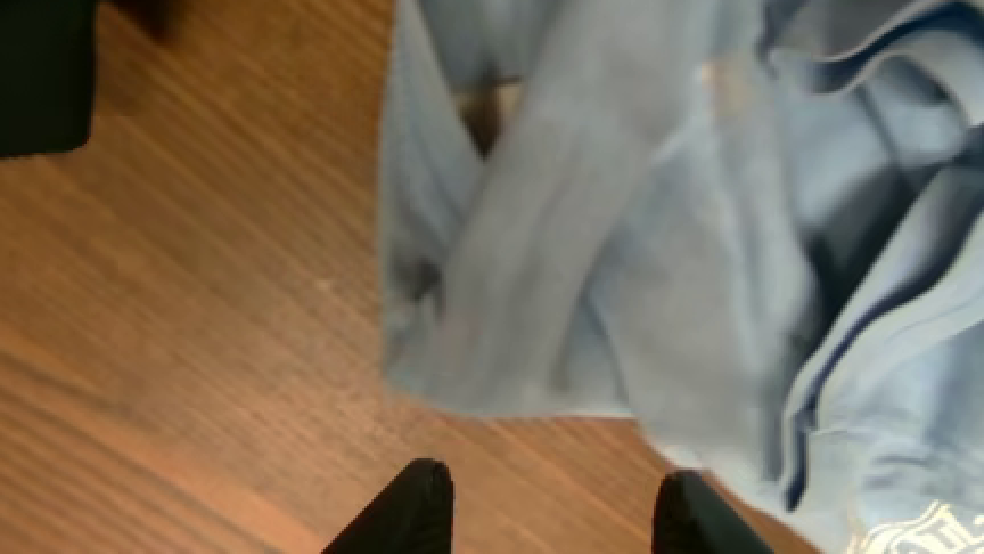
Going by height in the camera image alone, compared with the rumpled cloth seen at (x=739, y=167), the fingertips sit lower.
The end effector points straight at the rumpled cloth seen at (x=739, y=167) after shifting 1.7 in right and 0.5 in up.
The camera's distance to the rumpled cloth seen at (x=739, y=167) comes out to 6.6 in.
